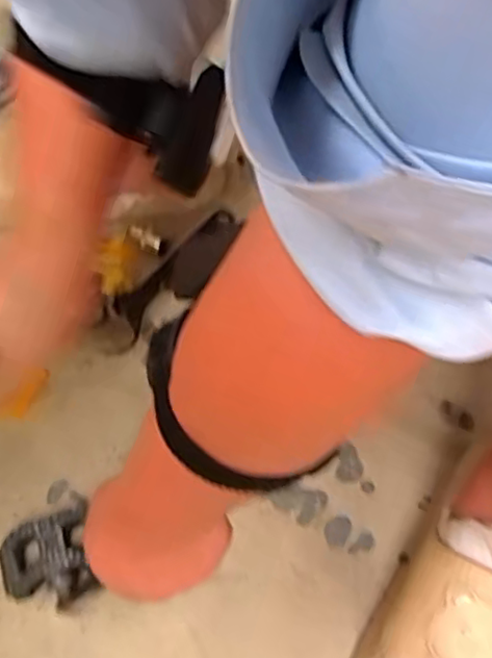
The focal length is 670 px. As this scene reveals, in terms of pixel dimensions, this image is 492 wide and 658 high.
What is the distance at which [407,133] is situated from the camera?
5.97 inches

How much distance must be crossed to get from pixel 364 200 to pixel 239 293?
0.097 metres

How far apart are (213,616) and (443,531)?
7.36 inches

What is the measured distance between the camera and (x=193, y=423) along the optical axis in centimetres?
25.5

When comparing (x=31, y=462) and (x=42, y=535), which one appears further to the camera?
(x=31, y=462)

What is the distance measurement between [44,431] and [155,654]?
0.215m

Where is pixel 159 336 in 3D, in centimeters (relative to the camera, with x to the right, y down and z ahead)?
(-3.8, 0.4, 29.6)

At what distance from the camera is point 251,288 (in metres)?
0.248

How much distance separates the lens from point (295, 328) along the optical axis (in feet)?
0.784

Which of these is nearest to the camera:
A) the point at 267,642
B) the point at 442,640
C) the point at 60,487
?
the point at 442,640

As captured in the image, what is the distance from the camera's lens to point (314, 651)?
0.481 m

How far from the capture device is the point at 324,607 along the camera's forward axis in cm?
49.7

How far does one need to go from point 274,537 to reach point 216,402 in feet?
1.015

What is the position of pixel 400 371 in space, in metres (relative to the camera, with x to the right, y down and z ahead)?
(0.051, 0.014, 0.218)

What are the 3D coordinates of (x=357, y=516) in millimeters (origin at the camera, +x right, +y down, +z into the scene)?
(92, 155, 534)

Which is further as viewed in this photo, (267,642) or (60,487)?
(60,487)

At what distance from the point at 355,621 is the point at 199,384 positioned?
0.327 metres

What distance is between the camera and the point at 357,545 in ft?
1.703

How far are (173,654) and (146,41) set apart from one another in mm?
408

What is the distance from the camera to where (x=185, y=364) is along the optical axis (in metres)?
0.259

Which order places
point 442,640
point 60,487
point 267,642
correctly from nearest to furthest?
point 442,640 < point 267,642 < point 60,487

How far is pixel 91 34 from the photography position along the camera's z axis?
338 mm

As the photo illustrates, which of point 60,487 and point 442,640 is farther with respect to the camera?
point 60,487
